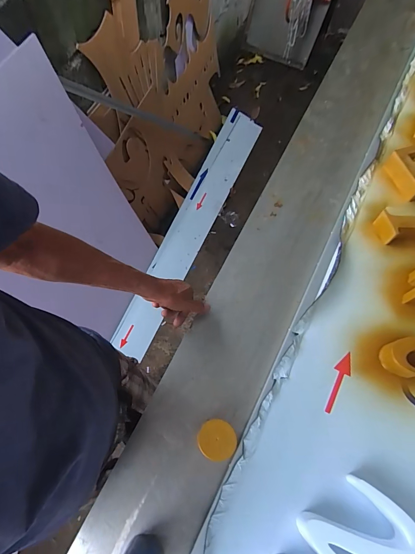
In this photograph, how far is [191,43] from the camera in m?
1.572

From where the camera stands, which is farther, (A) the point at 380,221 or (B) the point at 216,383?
(A) the point at 380,221

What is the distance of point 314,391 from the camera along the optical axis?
552mm

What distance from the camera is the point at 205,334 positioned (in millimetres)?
622

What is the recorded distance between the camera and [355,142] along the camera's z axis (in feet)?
2.723

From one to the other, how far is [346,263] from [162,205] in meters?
1.103

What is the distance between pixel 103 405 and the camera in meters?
0.356

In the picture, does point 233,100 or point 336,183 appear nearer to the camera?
point 336,183

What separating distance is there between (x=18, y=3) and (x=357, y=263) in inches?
37.65

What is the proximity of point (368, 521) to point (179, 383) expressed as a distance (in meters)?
0.361

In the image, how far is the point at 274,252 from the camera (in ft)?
2.276

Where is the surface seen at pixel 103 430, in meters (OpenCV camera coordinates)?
(-0.131, 0.192, 0.350)

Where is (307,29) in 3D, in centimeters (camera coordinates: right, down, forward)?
(57.4, -146.5, 208.5)

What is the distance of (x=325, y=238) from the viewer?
2.281 feet

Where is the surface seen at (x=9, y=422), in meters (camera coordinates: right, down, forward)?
(-0.167, 0.123, 0.230)

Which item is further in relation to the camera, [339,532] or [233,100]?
[233,100]

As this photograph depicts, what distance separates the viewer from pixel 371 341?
598 millimetres

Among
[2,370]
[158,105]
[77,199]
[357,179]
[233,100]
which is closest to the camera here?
[2,370]

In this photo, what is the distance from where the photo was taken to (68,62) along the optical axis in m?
0.922

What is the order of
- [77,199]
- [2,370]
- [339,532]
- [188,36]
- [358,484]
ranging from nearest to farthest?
[2,370], [339,532], [358,484], [77,199], [188,36]

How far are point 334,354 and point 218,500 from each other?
324 millimetres

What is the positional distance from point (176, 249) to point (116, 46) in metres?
0.803

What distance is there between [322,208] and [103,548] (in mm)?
787
